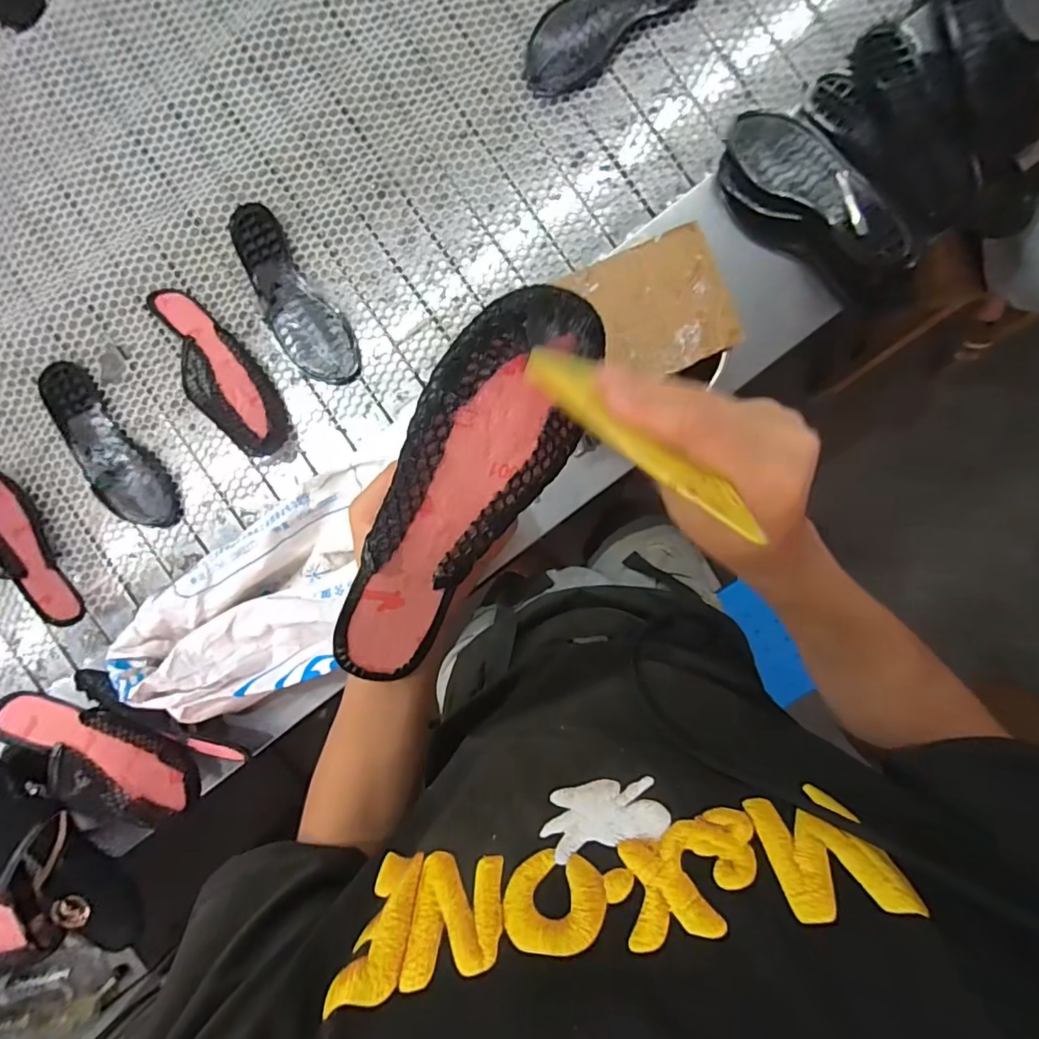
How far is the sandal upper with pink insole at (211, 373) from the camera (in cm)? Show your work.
Edges: (147, 298), (289, 440)
Real span ≈ 26.6 cm
Span in pixels = √((289 - 147)² + (440 - 298)²) = 201 px
Focal length ≈ 530 px
Distance = focal length × real span / span in pixels = 530 × 26.6 / 201 = 70.1 cm
